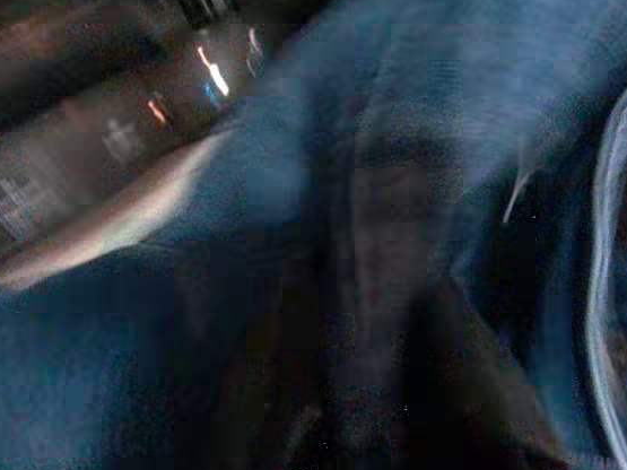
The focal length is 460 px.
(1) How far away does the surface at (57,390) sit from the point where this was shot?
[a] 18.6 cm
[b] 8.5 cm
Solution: [b] 8.5 cm
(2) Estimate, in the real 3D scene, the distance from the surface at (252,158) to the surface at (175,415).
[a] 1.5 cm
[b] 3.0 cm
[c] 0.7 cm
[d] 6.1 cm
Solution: [d] 6.1 cm
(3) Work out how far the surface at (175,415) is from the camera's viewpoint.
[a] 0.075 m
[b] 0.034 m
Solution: [a] 0.075 m
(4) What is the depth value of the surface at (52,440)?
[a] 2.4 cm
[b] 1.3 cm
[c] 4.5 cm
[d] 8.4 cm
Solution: [d] 8.4 cm
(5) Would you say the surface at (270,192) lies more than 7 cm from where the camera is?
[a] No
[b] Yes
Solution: [b] Yes
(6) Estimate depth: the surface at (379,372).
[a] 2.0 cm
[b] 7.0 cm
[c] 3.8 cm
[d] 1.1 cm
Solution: [b] 7.0 cm
